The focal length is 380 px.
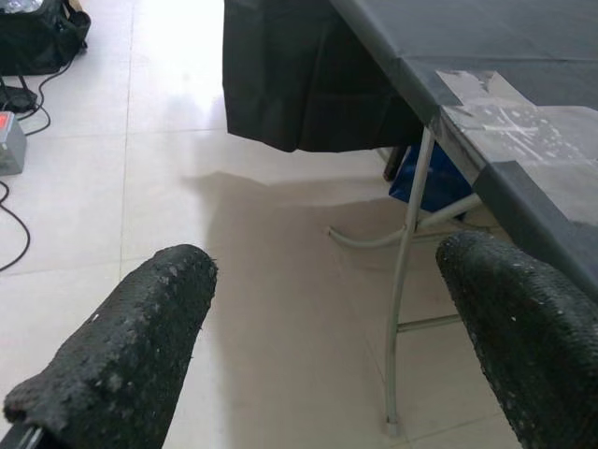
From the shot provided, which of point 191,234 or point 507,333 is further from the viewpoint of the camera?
point 191,234

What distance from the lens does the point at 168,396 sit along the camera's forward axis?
73mm

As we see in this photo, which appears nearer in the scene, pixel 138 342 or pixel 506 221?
pixel 138 342

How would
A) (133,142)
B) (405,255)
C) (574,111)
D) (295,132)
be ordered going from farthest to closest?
(133,142), (295,132), (405,255), (574,111)

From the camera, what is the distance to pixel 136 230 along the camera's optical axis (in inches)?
38.59

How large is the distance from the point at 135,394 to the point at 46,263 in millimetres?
1007

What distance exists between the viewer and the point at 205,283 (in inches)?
3.77

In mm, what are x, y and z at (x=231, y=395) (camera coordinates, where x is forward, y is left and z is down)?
(754, 146, 336)

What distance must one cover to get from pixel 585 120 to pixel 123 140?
1.248 m

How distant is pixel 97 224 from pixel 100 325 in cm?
104.5

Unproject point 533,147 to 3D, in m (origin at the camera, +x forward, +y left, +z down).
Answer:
(0.225, -0.137, -0.047)

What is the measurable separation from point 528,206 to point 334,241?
0.878 m

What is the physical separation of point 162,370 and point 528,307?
0.223 feet

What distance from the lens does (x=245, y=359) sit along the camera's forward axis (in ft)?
2.636

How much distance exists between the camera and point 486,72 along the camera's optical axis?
0.284 m

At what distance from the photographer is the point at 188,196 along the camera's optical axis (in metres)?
1.086

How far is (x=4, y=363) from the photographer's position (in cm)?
72.7

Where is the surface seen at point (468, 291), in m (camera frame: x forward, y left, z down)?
(0.087, -0.038, 0.015)

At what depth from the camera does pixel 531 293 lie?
0.070m

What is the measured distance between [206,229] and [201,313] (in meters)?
0.951

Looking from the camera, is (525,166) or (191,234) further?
(191,234)

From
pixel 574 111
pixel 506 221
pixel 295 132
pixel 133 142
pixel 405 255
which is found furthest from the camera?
pixel 133 142

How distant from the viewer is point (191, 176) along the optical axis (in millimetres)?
1145
